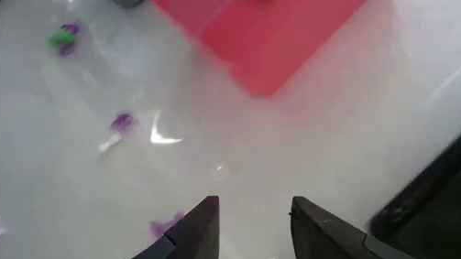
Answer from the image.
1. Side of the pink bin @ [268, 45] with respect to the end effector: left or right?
right
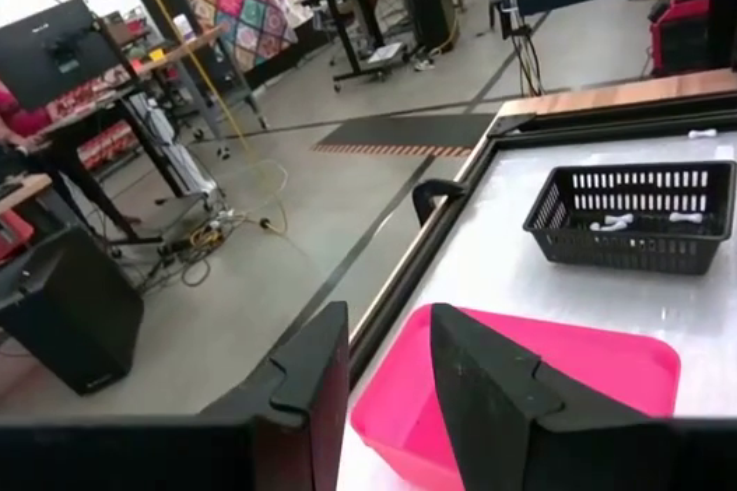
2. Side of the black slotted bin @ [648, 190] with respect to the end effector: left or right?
right
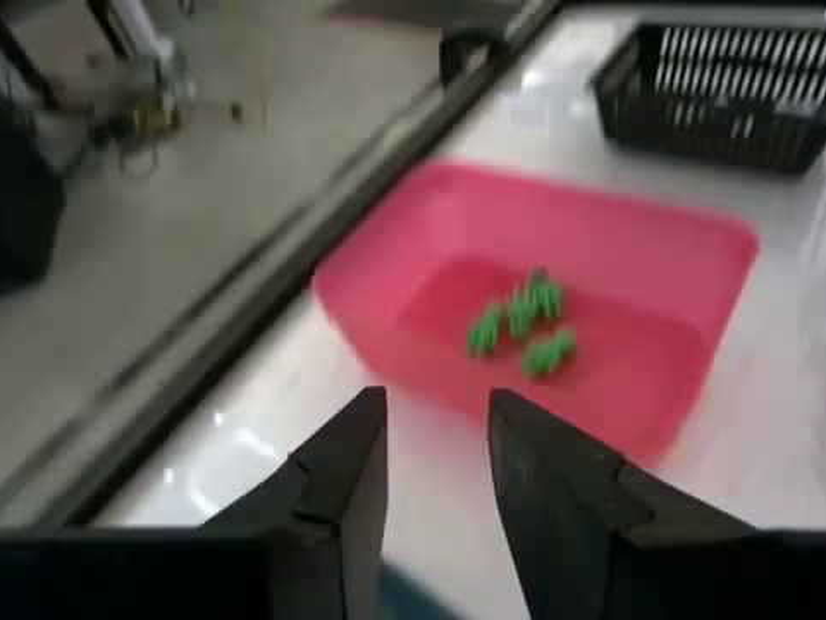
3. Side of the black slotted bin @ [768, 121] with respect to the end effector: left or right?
right
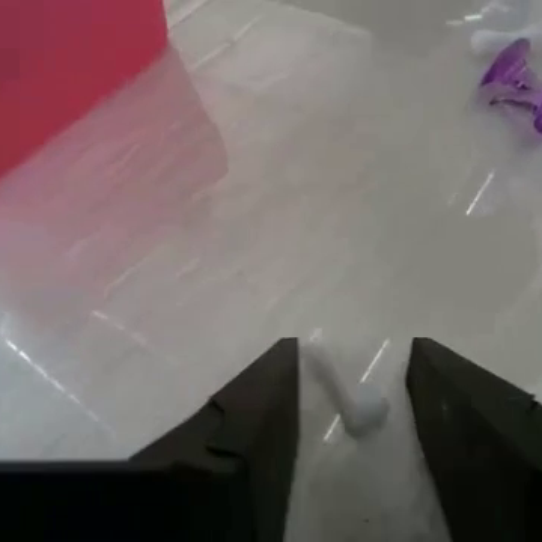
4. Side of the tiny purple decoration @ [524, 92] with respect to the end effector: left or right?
right
